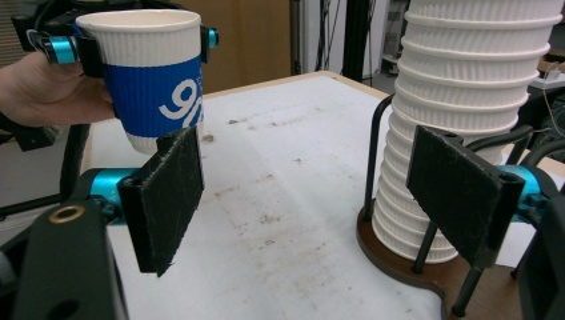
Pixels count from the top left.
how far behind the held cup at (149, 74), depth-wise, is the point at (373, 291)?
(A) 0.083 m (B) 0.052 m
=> B
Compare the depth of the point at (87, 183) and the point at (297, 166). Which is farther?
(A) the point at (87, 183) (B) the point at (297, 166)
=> B
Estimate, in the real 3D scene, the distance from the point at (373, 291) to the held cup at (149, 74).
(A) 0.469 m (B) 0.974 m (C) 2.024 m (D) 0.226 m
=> D
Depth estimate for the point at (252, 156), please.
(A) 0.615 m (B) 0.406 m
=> B
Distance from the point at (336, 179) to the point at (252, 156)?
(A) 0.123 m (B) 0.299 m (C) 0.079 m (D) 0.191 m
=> A
